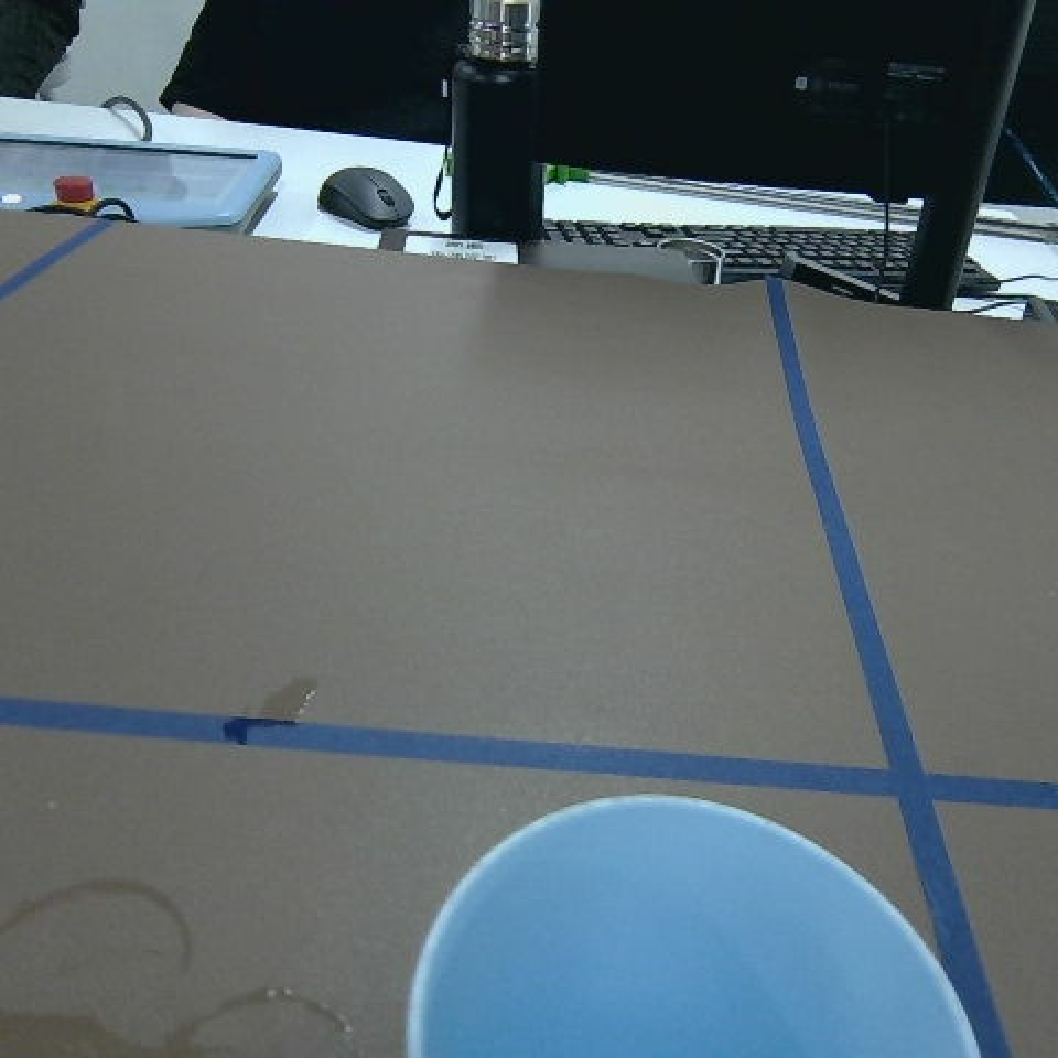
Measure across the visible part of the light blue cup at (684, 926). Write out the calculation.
Real span ≈ 7.3 cm
Endpoints: (433, 926), (909, 926)
Apparent span = 909 - 433 = 476 px
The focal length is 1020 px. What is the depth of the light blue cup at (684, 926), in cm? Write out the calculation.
Distance from the camera = focal length * real span / apparent span = 1020 * 7.3 / 476 = 15.6 cm
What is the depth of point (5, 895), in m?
0.23
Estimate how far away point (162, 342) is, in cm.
47.6
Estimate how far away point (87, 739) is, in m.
0.27
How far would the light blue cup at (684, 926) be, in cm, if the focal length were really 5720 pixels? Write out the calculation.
Distance from the camera = focal length * real span / apparent span = 5720 * 7.3 / 476 = 87.7 cm
